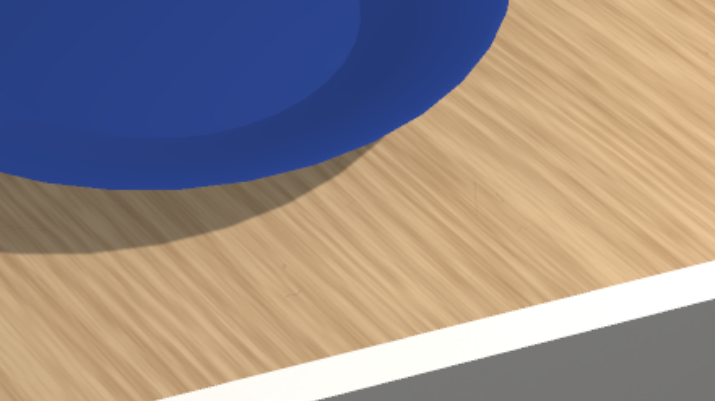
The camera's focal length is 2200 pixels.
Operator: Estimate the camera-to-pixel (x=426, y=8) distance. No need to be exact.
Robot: 67 cm
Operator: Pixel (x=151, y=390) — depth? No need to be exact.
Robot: 56 cm
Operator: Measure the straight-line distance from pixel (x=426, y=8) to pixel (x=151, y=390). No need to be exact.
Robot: 17 cm
